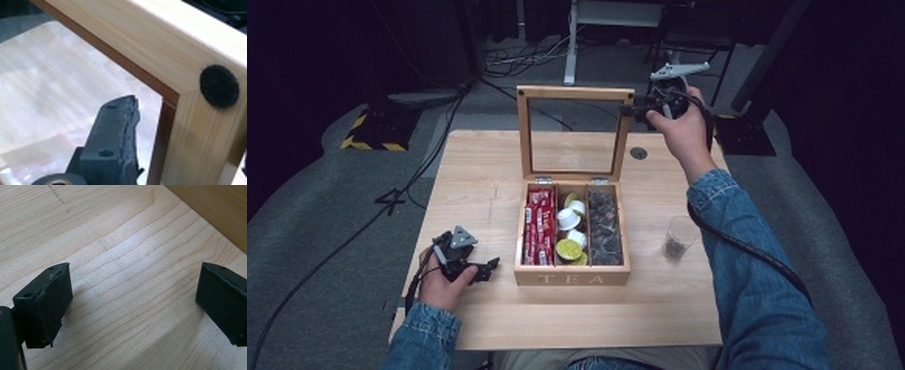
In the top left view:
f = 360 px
depth of pixel (191, 140) 87 millimetres
depth of pixel (201, 77) 78 millimetres
depth of pixel (189, 122) 85 millimetres
